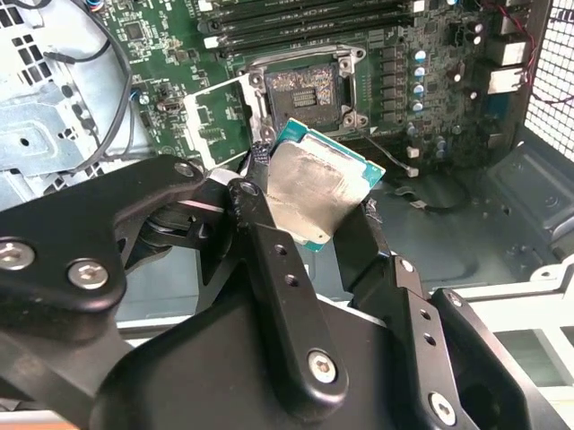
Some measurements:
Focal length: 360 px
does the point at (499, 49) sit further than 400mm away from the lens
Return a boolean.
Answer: false
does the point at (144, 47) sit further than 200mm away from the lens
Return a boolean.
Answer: true
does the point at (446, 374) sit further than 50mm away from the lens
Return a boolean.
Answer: true
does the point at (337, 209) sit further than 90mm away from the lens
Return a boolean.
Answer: true
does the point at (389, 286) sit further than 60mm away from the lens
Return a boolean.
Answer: true
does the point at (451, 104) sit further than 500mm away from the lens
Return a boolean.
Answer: false
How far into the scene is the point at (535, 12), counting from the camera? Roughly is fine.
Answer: 236mm
